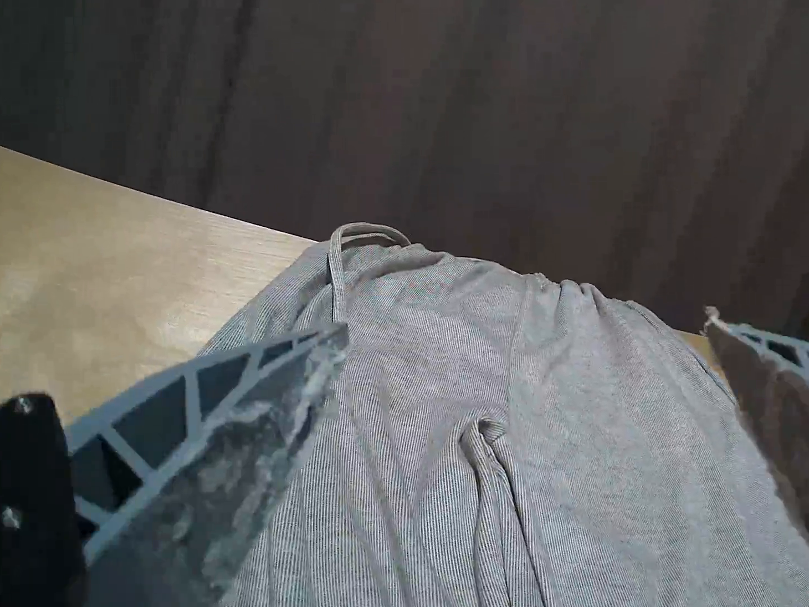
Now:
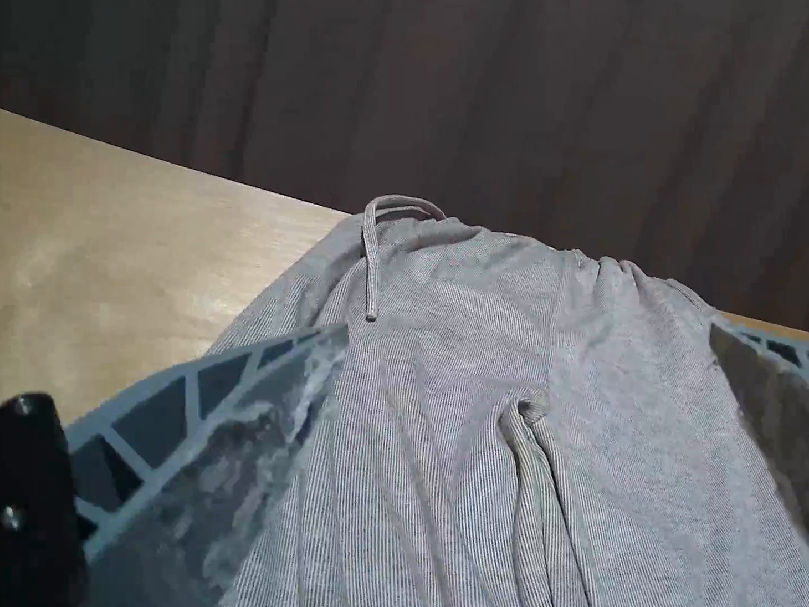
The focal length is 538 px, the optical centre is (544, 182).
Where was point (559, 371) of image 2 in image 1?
[520, 391]
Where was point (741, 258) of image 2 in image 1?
[706, 279]
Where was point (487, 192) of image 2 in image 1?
[455, 218]
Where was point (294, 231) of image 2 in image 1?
[262, 259]
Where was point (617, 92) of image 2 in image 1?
[582, 119]
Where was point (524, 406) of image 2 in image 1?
[484, 424]
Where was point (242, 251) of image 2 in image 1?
[212, 280]
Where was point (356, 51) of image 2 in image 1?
[325, 79]
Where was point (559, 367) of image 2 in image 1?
[520, 388]
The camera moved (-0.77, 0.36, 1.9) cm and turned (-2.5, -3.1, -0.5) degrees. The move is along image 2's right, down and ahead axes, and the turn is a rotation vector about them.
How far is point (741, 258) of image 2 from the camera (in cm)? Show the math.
Same point in image 1: (706, 279)
Lens distortion: small
Corrected for the turn = (706, 279) rotated by (2.5, 3.1, 0.5) degrees = (736, 258)
Shift in x = 736 - 741 = -5 px, too small to triangulate
Depth by eye: about 128.8 cm
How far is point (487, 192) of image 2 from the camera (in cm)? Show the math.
Same point in image 1: (455, 218)
Lens distortion: small
Corrected for the turn = (455, 218) rotated by (2.5, 3.1, 0.5) degrees = (485, 194)
Shift in x = 485 - 487 = -2 px, too small to triangulate
Depth by eye: about 116.1 cm
